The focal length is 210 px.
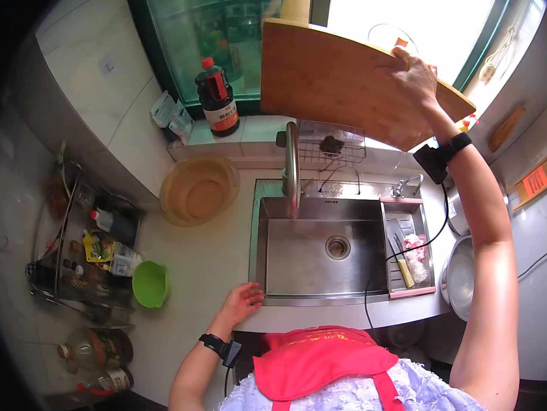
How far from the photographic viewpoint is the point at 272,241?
3.509ft

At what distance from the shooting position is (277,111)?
0.559 meters

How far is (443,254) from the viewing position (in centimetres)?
60.6

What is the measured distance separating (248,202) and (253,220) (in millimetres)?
65

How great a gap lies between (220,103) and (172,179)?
332mm

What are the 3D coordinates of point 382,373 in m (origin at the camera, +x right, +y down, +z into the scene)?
(0.125, 0.206, 0.171)

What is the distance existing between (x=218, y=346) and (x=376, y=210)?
90.4 cm

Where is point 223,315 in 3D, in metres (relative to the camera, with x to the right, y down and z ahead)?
(-0.131, 0.263, 0.457)

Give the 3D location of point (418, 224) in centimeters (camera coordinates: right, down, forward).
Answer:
(58.0, 7.2, 69.9)

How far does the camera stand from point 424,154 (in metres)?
0.280

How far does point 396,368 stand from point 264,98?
23.96 inches

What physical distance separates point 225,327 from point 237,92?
78.3cm

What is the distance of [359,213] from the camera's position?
0.995m

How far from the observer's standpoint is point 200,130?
136.4cm

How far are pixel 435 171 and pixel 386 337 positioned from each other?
3.833 ft

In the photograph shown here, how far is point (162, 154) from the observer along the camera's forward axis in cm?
69.1

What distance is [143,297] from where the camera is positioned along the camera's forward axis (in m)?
0.536

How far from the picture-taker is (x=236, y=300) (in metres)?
0.497
